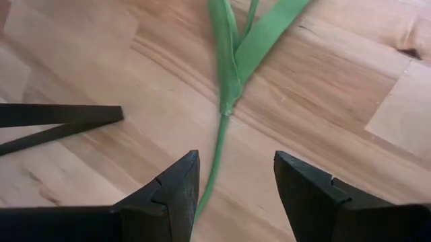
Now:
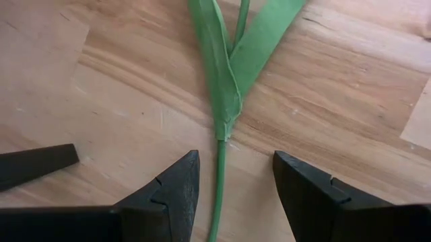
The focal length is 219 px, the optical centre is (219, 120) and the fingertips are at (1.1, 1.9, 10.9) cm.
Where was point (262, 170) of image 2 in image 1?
[255, 141]
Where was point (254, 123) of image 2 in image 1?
[251, 105]
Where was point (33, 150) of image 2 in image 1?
[91, 106]
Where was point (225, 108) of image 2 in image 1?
[228, 91]
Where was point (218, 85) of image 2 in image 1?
[225, 73]
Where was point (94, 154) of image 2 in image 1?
[134, 115]
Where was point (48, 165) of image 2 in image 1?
[101, 118]
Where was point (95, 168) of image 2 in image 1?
[134, 125]
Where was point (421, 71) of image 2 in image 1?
[390, 77]
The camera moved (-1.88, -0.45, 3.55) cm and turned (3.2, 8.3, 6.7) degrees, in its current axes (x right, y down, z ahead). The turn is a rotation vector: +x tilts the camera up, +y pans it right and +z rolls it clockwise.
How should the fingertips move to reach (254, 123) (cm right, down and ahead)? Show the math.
Same point in image 1: (251, 105)
Lens distortion: small
Corrected for the turn = (251, 105) rotated by (-3.2, -8.3, -6.7) degrees = (218, 116)
Disparity in x = 218 - 254 = -36 px
Pixels from centre = 218 - 219 = -1 px
Depth = (focal length * move right - pixels from centre * move ahead) / disparity = (219 * (-1.88) - (-1) * 3.55) / (-36) = (-411.72 - (-3.55)) / (-36) = -408.17 / (-36) = 11.3 cm
Right of the camera = (x - centre x) * depth / focal length = (254 - 219) * 11.3 / 219 = 1.8 cm
Down from the camera = (y - centre y) * depth / focal length = (123 - 120) * 11.3 / 219 = 0.2 cm
Offset = (right, down, depth) - fingertips = (1.8, 0.2, 11.3) - (1.1, 1.9, 10.9) = (0.7, -1.7, 0.4) cm
Between the fingers? maybe
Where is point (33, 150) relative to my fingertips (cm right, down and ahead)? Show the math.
Same point in image 1: (91, 106)
Lens distortion: small, but there's too little parallax to triangulate reliably
Depth ≈ 10.2 cm
Right of the camera = (x - centre x) * depth / focal length = (33 - 219) * 10.2 / 219 = -8.7 cm
Down from the camera = (y - centre y) * depth / focal length = (150 - 120) * 10.2 / 219 = 1.4 cm
Offset = (right, down, depth) - fingertips = (-8.7, 1.4, 10.2) - (1.1, 1.9, 10.9) = (-9.8, -0.5, -0.7) cm
Between the fingers? no
